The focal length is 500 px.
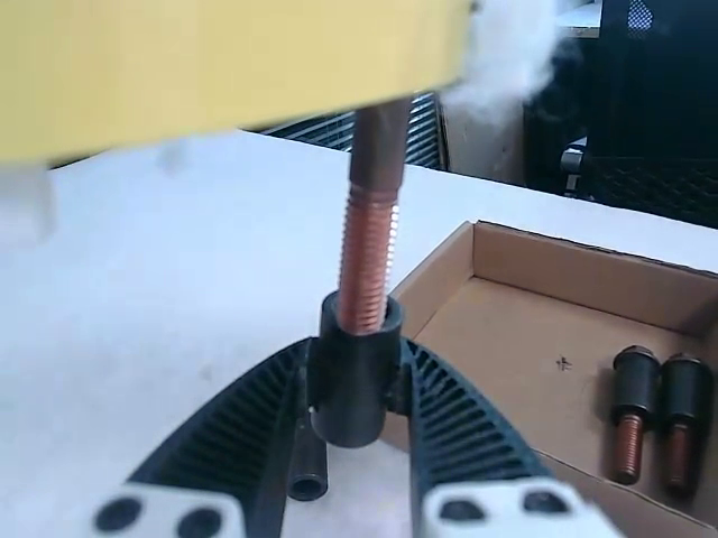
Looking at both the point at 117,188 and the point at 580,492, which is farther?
the point at 117,188

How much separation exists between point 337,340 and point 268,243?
0.309 metres

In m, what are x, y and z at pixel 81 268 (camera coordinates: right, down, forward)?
(-0.218, -0.001, 0.384)

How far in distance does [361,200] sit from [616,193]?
734 mm

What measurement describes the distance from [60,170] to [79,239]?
201 mm

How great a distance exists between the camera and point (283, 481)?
0.314 feet

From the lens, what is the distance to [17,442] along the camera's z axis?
0.244 meters

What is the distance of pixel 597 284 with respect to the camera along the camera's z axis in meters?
0.301

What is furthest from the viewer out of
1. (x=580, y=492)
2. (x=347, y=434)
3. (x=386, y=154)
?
(x=580, y=492)

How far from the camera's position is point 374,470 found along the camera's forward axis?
8.88 inches

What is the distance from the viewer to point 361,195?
0.097 m

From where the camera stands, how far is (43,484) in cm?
22.4

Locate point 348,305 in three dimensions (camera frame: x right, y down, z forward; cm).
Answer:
(-0.4, 0.8, 10.6)

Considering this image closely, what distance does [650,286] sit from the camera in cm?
28.4

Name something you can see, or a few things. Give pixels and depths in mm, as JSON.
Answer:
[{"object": "box", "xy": [583, 275], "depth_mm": 303}, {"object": "sleeve", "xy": [356, 392], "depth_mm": 116}, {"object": "bench", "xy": [169, 281], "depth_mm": 365}]

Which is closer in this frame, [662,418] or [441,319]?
[662,418]

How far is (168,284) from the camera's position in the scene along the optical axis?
14.24 inches

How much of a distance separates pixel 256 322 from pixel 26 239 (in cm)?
25.1
